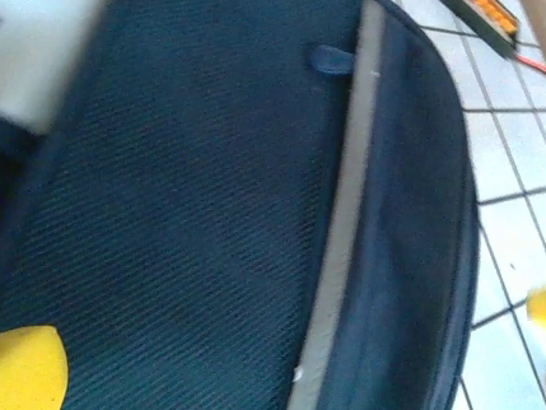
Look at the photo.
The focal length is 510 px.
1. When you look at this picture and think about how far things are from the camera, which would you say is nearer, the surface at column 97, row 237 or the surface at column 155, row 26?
The surface at column 97, row 237
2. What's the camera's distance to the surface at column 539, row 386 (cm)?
~44.3 cm
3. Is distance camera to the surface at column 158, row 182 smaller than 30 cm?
Yes
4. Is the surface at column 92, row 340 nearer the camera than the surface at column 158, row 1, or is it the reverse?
The surface at column 92, row 340
